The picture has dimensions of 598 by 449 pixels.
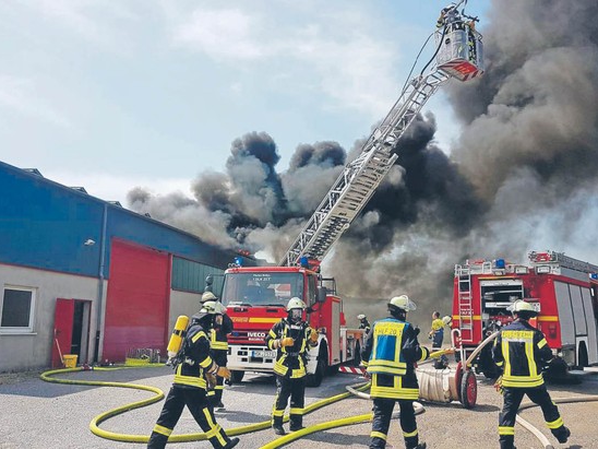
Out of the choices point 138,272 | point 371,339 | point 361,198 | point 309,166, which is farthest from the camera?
point 309,166

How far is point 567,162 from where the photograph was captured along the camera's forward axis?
18.2 m

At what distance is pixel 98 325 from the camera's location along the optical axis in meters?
14.5

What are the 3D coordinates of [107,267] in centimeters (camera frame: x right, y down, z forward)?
(-535, 119, 1498)

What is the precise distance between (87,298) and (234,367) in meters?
6.62

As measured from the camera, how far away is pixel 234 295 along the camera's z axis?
9.91 m

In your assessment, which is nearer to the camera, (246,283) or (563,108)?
(246,283)

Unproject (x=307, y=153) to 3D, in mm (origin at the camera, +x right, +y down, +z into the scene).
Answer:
(425, -3626, 27169)

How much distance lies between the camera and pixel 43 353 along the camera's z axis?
12.7 metres

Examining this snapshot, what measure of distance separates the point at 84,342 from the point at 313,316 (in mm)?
7343

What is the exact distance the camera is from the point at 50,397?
855 cm

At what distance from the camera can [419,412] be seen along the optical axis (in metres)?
7.20

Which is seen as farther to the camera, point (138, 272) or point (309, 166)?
point (309, 166)

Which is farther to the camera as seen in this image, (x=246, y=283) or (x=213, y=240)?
(x=213, y=240)

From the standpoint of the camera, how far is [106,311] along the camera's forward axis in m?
14.8

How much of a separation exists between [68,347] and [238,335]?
6211 millimetres

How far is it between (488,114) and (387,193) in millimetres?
4895

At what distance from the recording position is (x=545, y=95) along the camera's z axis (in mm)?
18347

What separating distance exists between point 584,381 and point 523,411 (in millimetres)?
4731

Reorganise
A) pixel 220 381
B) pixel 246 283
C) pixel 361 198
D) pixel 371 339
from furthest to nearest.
pixel 361 198 > pixel 246 283 > pixel 220 381 > pixel 371 339

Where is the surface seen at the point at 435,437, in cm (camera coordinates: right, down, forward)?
(156, 243, 603)

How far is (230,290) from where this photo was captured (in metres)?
10.0

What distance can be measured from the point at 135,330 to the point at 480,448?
12696 millimetres
